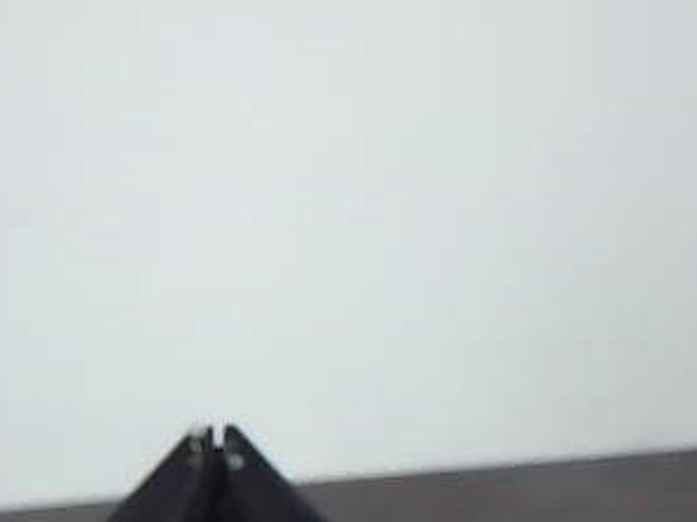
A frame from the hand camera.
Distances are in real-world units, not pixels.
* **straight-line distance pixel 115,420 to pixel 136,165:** 8 in
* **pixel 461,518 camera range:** 31 in
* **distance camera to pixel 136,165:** 29 in
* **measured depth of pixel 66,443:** 31 in
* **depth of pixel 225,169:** 30 in
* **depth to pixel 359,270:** 32 in
